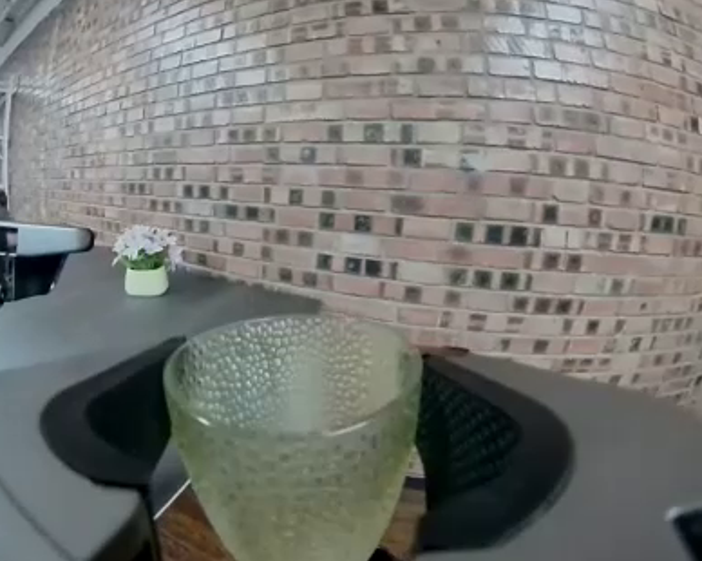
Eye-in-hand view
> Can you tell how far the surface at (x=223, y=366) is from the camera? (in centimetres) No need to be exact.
Around 9 centimetres.
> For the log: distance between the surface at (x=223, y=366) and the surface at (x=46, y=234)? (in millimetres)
I get 250 millimetres.
